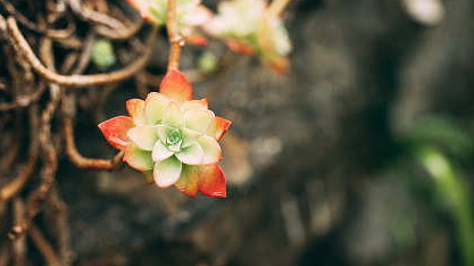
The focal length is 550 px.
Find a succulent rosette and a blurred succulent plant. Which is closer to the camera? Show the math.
Succulent rosette: at (172, 139), depth ≈ 22.8 cm
Blurred succulent plant: at (251, 30), depth ≈ 32.2 cm
Depths: 22.8 < 32.2
Closer to the camera: succulent rosette
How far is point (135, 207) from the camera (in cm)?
34.0
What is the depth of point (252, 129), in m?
0.383
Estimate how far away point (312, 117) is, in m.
0.430
